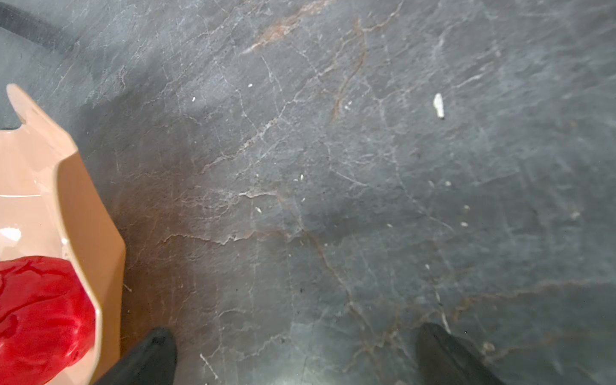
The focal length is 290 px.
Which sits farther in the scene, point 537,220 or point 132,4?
point 132,4

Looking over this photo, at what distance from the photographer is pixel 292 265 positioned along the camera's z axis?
13.0cm

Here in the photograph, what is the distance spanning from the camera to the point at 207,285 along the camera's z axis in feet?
0.50

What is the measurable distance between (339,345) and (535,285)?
0.07 meters

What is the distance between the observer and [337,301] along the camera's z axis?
118 mm

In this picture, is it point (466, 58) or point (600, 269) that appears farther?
point (466, 58)

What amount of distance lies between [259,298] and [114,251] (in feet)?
0.24

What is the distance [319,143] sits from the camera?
0.13 metres

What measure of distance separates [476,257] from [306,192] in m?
0.07

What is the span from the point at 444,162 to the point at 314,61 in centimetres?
7.6

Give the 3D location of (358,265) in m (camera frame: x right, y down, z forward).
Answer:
(0.020, 0.027, 0.116)

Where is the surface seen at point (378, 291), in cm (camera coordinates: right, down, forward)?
(2.6, 3.5, 11.1)

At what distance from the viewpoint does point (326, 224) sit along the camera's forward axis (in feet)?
0.41

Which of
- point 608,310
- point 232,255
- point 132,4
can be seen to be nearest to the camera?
point 608,310

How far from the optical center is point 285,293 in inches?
5.10

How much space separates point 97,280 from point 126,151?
0.13 meters

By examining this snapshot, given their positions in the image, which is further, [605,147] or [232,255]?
[232,255]

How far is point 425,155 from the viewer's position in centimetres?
10.9

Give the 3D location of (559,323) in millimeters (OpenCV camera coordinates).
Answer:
(71, 35, 87)

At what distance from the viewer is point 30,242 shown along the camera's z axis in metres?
0.22

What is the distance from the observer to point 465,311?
0.321ft

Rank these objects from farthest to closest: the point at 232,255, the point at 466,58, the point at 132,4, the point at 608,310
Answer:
1. the point at 132,4
2. the point at 232,255
3. the point at 466,58
4. the point at 608,310

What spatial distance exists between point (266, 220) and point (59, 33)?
14.59 inches
